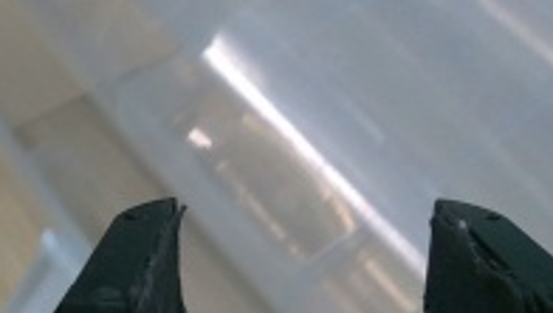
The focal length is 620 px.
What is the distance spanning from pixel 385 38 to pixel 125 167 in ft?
0.659

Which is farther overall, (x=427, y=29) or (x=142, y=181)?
(x=427, y=29)

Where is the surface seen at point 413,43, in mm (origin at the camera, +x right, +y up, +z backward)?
(93, 76, -430)

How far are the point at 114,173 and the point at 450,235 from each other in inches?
10.55

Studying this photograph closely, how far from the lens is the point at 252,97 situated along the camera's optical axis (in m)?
0.383

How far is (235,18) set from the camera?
1.381 ft

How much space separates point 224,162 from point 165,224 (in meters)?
0.260

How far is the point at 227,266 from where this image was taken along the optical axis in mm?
315

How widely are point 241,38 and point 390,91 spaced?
10.4 cm

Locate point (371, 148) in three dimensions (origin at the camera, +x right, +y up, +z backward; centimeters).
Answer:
(5.7, 0.4, -37.5)

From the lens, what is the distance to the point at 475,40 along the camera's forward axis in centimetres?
43.8

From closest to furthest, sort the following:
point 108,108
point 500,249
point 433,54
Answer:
1. point 500,249
2. point 108,108
3. point 433,54

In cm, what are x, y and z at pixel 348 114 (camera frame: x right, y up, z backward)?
(4.4, 2.5, -38.7)

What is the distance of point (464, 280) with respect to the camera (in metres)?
0.090

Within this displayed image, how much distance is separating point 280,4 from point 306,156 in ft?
0.420

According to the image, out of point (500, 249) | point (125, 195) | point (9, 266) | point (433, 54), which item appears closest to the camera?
point (500, 249)

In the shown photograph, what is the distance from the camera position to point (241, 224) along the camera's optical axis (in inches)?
12.99

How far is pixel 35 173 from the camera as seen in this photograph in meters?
0.329

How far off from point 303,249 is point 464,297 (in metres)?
0.240

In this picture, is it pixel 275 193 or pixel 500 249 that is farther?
pixel 275 193

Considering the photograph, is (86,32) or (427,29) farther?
(427,29)

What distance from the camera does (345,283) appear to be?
32.0 centimetres

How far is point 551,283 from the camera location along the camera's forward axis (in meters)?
0.076
